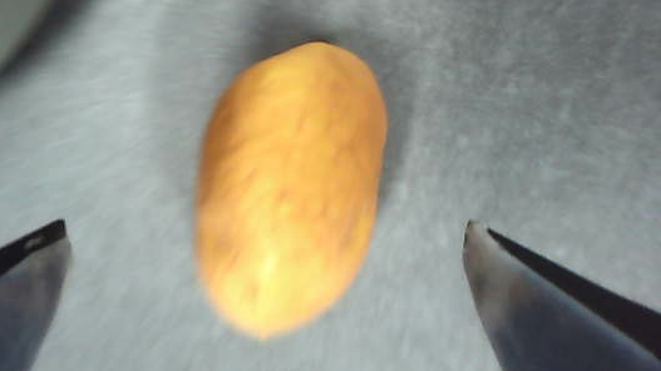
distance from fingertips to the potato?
0.025 meters
